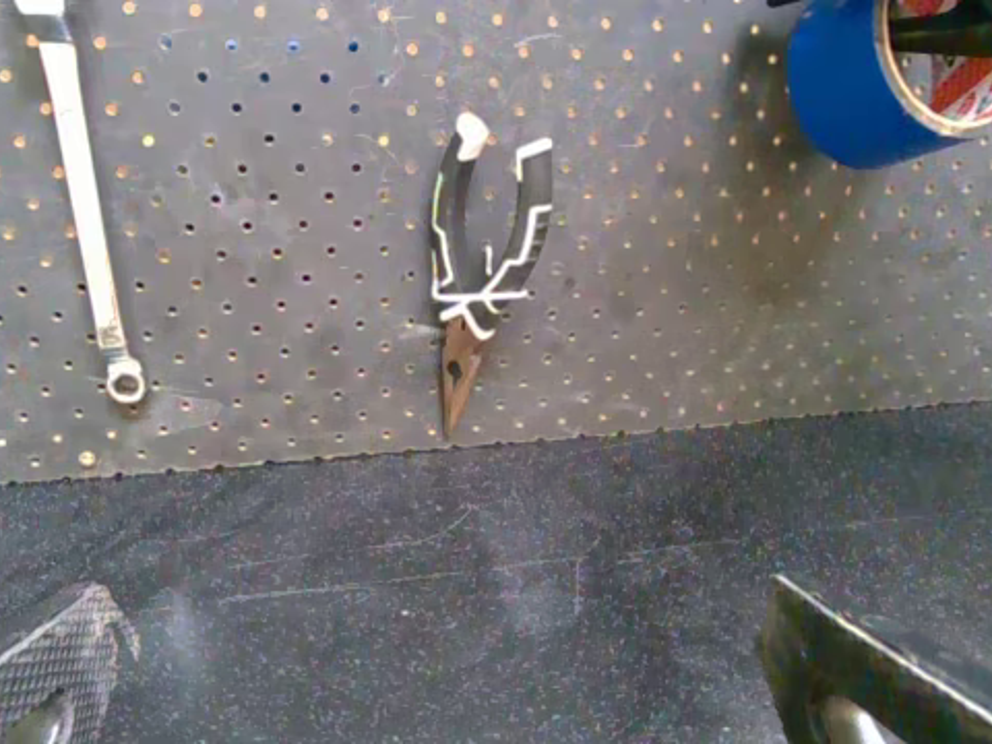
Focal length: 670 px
In tool terms, how much left/right and up/down until the tool tip points at the blue tape roll seen at x=893, y=87 in millimeters? No need to be exact. Count right and up as positive.
181, 57
